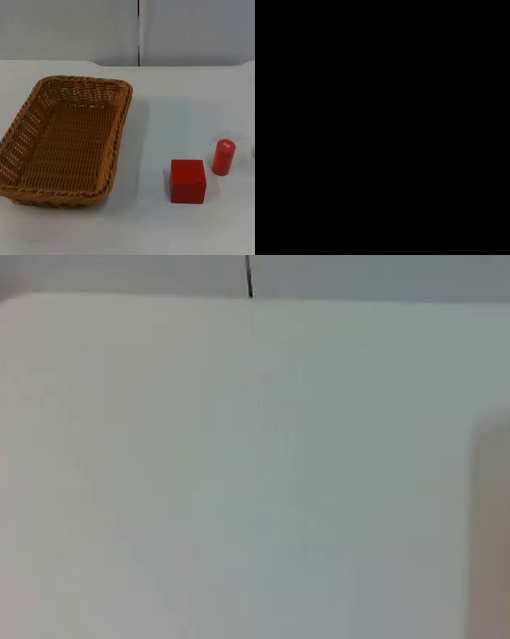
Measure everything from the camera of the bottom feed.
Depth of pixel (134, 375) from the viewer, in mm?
Approx. 740 mm
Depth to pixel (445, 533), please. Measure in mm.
Approx. 589 mm
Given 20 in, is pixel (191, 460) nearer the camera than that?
No
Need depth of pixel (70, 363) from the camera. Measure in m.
Approx. 0.75 m
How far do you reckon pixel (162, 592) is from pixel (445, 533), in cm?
Approx. 18 cm
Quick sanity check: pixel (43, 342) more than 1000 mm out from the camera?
No
